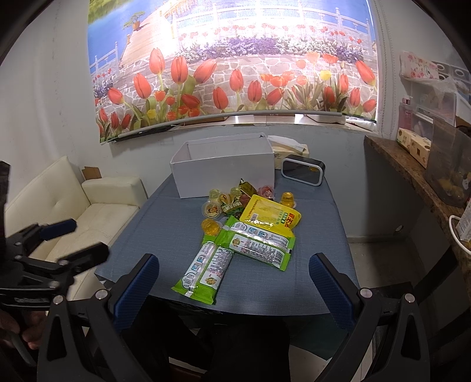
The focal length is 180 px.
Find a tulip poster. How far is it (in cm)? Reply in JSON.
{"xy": [165, 63], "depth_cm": 55.8}
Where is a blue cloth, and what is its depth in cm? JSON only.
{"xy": [165, 228], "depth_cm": 43.5}
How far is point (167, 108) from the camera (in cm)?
69.6
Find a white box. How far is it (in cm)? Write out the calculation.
Location: (203, 164)
Endpoints: (172, 172), (274, 157)
Apparent size = √((274 − 172)² + (172 − 157)²) = 103 px
Real size ≈ 28.1 cm
Depth = focal length × real size / apparent size = 180 × 28.1 / 103 = 49.1 cm
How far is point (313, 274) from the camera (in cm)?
9.8
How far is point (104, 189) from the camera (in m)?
1.009
